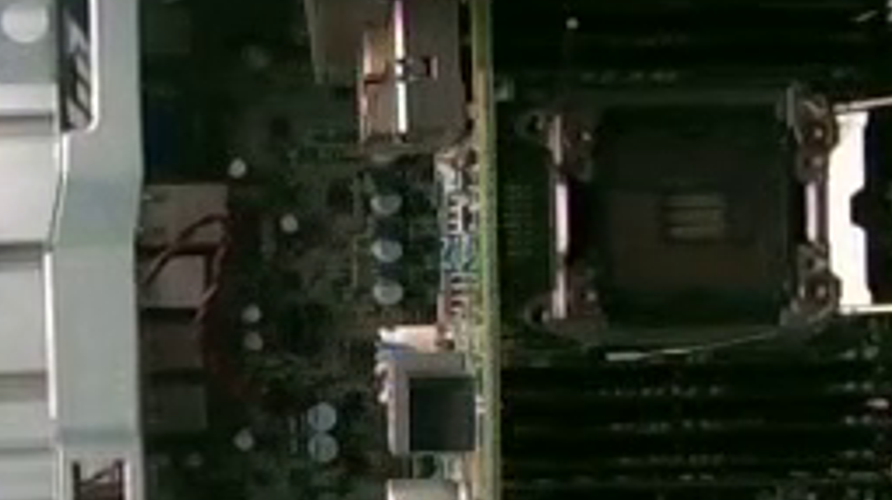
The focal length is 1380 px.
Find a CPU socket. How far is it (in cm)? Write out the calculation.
Position in the image: (722, 218)
Opposite edges: (795, 88), (809, 326)
Size in pixels = √((809 - 795)² + (326 - 88)²) = 238 px
Physical size ≈ 7.1 cm
Distance = focal length × physical size / size in pixels = 1380 × 7.1 / 238 = 41.2 cm
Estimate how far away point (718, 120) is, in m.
0.409
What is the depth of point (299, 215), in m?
0.408
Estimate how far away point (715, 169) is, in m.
0.410
